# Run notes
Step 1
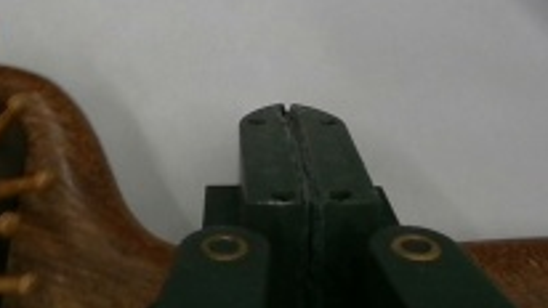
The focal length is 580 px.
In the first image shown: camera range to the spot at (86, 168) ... 86 mm.
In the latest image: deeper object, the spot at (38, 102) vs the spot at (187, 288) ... The spot at (38, 102).
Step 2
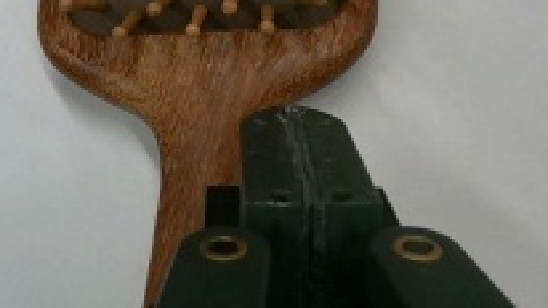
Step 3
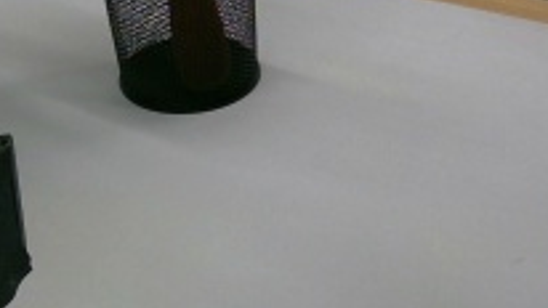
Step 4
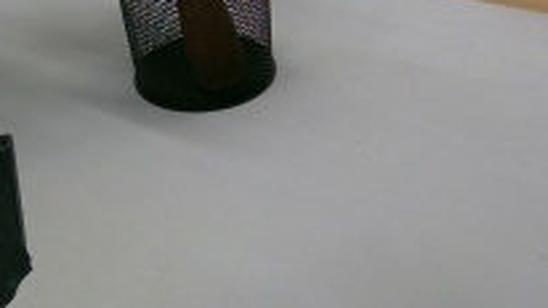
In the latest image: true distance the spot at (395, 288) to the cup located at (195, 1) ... 160 mm.
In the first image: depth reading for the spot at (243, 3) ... 132 mm.
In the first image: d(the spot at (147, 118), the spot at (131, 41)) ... 19 mm.
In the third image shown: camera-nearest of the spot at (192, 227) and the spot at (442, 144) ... The spot at (192, 227).
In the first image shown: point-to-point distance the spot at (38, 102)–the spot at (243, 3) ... 59 mm.
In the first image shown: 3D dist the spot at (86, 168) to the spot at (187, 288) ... 32 mm.
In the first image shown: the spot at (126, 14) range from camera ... 127 mm.
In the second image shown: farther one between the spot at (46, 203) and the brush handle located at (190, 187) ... The spot at (46, 203).
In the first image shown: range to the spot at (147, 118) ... 120 mm.
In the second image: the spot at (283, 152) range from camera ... 89 mm.
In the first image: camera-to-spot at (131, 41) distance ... 125 mm.
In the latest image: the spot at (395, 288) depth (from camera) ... 214 mm.
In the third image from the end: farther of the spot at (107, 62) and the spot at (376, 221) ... The spot at (107, 62).
